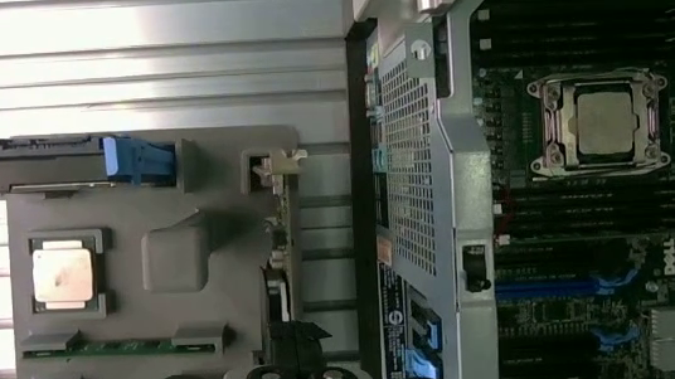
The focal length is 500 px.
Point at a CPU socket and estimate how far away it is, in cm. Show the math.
Position in the image: (601, 116)
Endpoints: (542, 125), (658, 121)
Size in pixels = √((658 − 542)² + (125 − 121)²) = 116 px
Physical size ≈ 8.4 cm
Distance from the camera = focal length × physical size / size in pixels = 500 × 8.4 / 116 = 36.2 cm
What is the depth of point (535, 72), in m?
0.353
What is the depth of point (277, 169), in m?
0.250
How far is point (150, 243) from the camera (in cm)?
23.1
